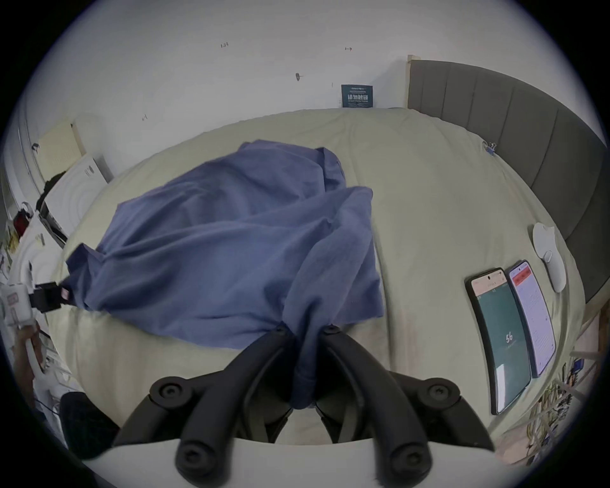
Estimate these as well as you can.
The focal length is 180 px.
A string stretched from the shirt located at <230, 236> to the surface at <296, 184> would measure 4.5 in.
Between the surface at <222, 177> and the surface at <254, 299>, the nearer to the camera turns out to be the surface at <254, 299>.
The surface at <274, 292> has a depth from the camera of 5.6 in.
